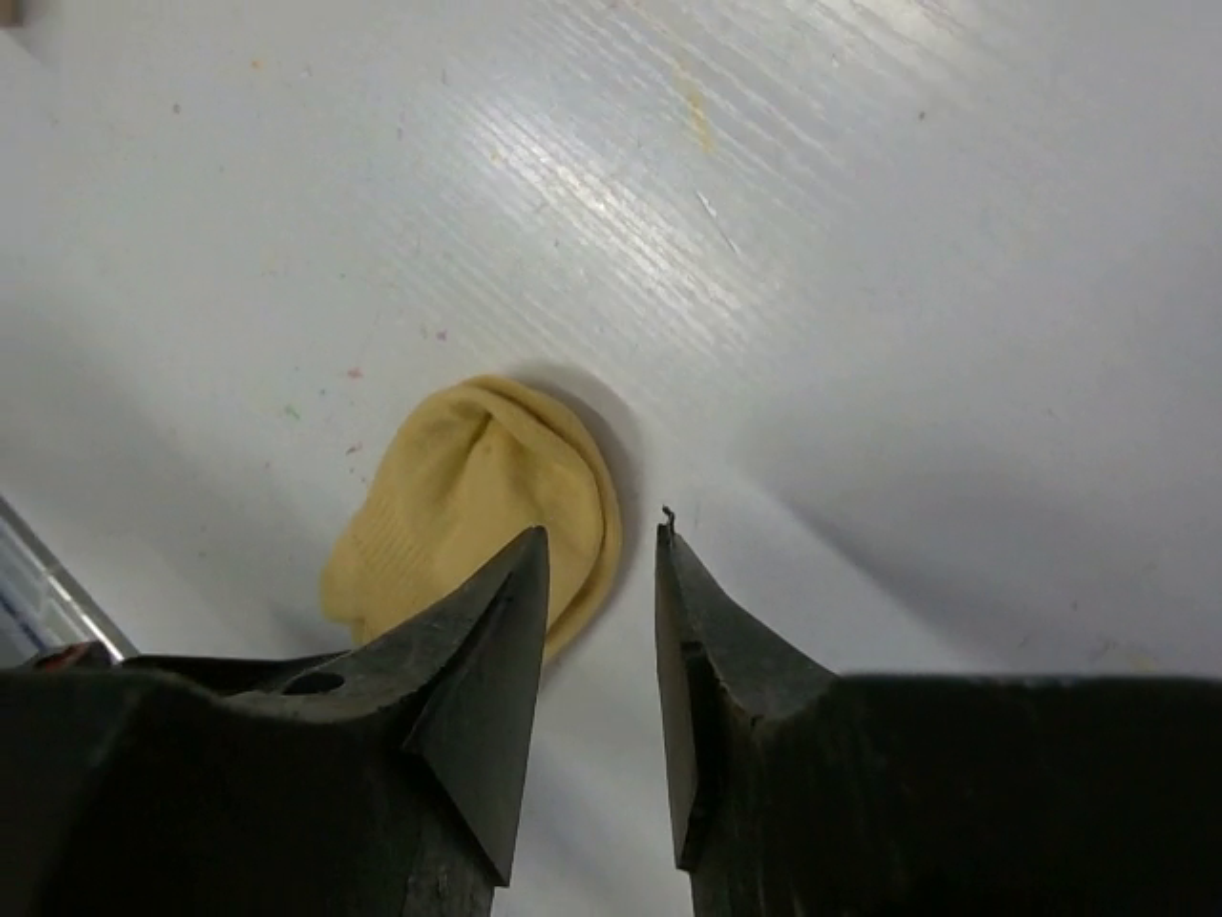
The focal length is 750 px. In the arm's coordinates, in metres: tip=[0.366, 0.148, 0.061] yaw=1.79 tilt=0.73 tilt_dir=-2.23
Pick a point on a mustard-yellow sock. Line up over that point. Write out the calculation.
Mustard-yellow sock: at (489, 459)
Spot straight below the gripper: (699, 475)
Error right in the picture ≈ -0.057 m
Error up in the picture ≈ -0.003 m
Picture right, in the arm's axes = (cos(yaw), sin(yaw)) = (cos(1.79), sin(1.79)) = (-0.217, 0.976)
Picture up, in the arm's axes = (-sin(yaw), cos(yaw)) = (-0.976, -0.217)
Move = error right × picture right + error up × picture up = -0.057 × (-0.217, 0.976) + (-0.003) × (-0.976, -0.217) = (0.015, -0.055) m
Goal = tip + move = (0.366, 0.148) + (0.015, -0.055) = (0.381, 0.093) m
Distance to move = √(0.015² + (-0.055)²) = 0.057 m
Lined up before the move (within 0.02 m)? 0.057 ≥ 0.02, so no
